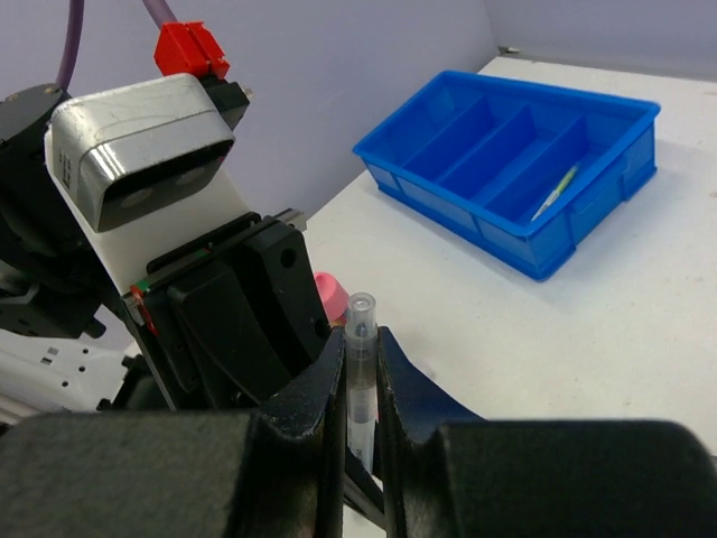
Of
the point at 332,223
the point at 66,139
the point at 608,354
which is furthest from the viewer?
the point at 332,223

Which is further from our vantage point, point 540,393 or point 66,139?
point 540,393

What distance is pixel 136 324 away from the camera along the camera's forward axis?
15.8 cm

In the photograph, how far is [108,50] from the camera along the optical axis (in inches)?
21.58

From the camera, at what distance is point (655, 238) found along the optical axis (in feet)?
1.424

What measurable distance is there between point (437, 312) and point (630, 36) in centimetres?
48.4

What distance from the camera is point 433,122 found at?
2.274 feet

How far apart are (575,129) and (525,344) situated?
259 mm

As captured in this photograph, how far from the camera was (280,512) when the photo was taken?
4.3 cm

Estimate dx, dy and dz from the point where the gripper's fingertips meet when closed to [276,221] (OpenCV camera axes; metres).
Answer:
(-0.035, -0.040, 0.027)

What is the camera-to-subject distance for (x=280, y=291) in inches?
6.58

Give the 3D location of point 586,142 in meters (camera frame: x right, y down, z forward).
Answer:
(0.261, -0.158, 0.521)

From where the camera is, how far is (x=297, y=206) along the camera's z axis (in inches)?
30.72

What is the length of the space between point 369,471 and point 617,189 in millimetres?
414

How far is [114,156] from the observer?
0.111 m

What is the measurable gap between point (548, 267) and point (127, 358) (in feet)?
1.458

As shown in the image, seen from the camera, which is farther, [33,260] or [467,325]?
[467,325]

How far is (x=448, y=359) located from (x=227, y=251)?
13.51 inches

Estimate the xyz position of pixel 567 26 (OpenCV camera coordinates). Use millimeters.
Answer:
(312, -389, 680)

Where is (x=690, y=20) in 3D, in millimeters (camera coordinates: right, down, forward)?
(396, -313, 535)

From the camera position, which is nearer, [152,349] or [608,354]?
[152,349]

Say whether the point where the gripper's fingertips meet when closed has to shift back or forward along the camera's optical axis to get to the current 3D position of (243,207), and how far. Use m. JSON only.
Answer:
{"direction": "forward", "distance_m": 0.025}

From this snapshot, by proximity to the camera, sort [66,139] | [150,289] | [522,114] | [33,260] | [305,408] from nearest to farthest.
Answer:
[305,408], [66,139], [150,289], [33,260], [522,114]

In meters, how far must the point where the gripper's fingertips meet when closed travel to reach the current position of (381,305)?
0.403

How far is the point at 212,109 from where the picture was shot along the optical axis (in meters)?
0.129

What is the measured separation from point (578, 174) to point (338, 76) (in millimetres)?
409

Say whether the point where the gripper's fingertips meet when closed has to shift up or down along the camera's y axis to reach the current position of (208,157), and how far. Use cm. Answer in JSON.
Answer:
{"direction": "up", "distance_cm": 5.4}
